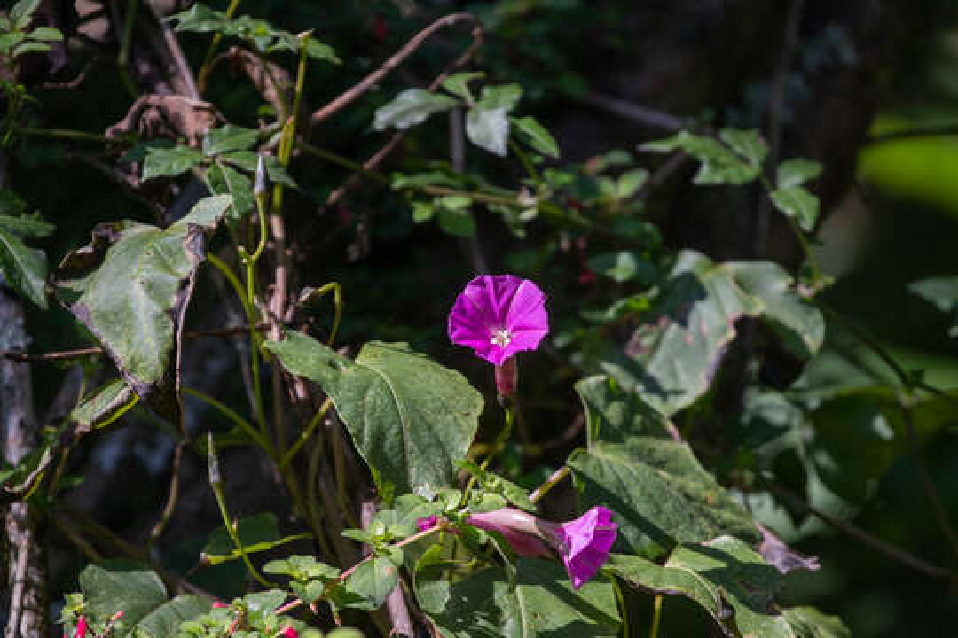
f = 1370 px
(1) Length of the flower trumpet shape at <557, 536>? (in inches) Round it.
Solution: The length of the flower trumpet shape at <557, 536> is about 3 inches.
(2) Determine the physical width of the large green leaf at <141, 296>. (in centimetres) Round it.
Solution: Edge to edge, the large green leaf at <141, 296> spans 6 centimetres.
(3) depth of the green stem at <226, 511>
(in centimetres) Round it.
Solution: The green stem at <226, 511> lies at roughly 69 centimetres from the camera.
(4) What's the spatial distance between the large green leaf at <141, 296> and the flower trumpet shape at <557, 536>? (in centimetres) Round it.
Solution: Measured in 3D, the distance from the large green leaf at <141, 296> to the flower trumpet shape at <557, 536> is 23 centimetres.
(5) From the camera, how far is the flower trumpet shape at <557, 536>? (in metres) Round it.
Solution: The flower trumpet shape at <557, 536> sits 0.66 metres from the camera.
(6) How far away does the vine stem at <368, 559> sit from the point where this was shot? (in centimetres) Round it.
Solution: The vine stem at <368, 559> has a depth from the camera of 63 centimetres.
